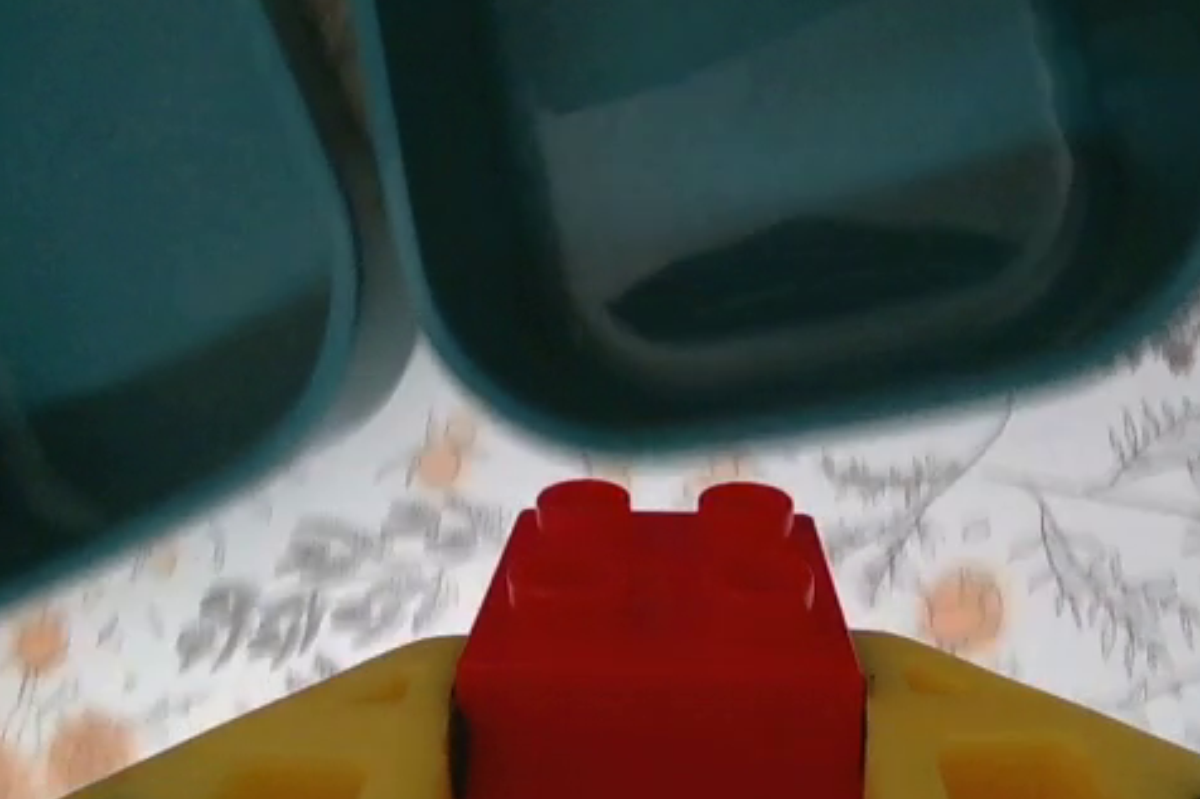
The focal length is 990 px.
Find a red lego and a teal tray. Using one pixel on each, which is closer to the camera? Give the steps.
Red lego: pixel (659, 681), depth ≈ 7.0 cm
Teal tray: pixel (802, 51), depth ≈ 25.0 cm
Compare the depths: 7.0 < 25.0
Closer to the camera: red lego
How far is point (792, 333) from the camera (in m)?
0.248
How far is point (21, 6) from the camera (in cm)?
29.6
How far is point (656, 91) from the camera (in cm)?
25.7
